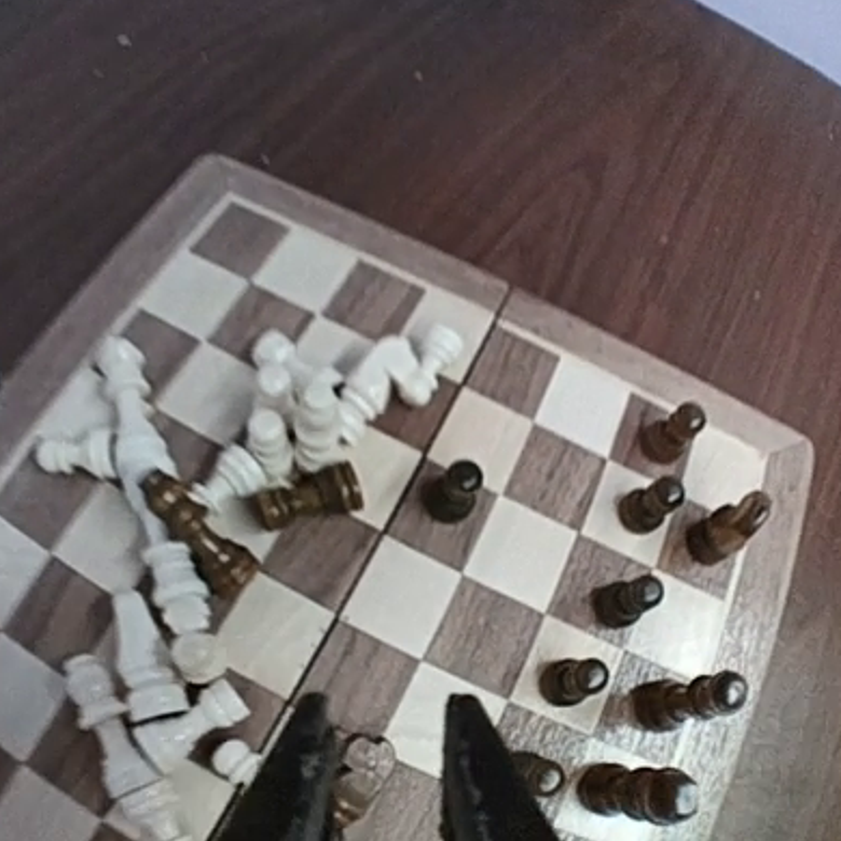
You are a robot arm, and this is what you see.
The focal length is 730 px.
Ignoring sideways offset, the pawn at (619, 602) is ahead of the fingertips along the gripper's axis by 3.7 inches.
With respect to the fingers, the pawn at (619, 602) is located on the right.
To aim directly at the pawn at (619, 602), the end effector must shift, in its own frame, down.
